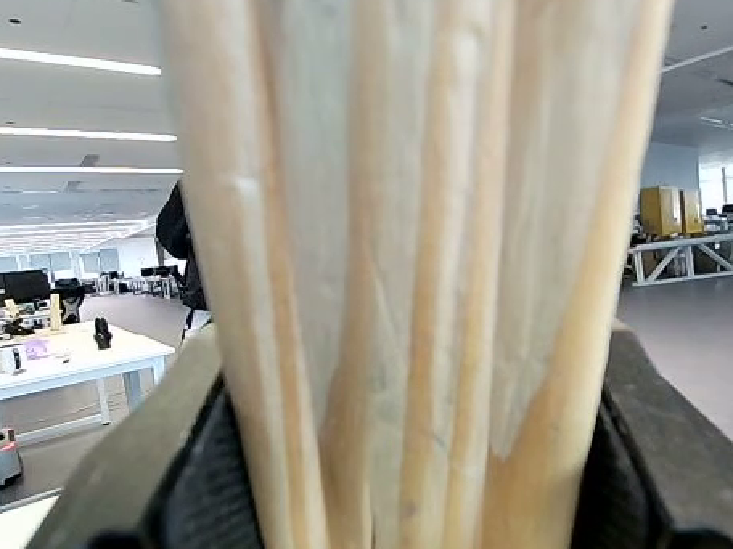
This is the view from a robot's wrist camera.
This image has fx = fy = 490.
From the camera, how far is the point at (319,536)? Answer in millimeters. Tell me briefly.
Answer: The point at (319,536) has a depth from the camera of 70 mm.
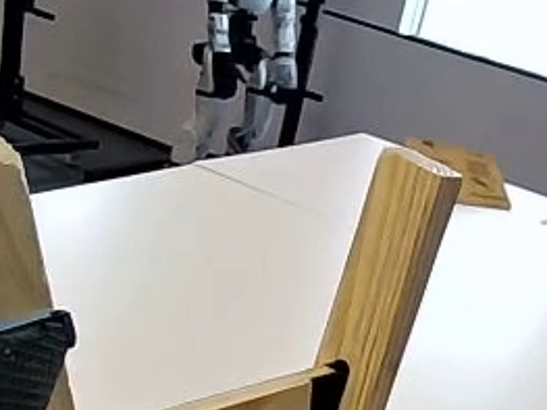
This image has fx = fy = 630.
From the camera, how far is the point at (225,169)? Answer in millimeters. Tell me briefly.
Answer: The point at (225,169) has a depth from the camera of 954 mm.
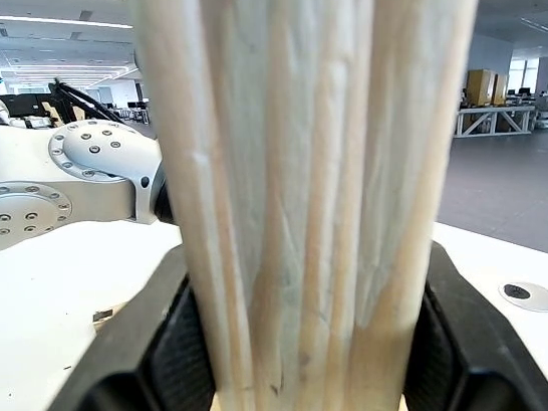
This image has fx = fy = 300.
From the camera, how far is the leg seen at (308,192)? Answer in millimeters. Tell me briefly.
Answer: The leg seen at (308,192) has a depth from the camera of 55 mm.
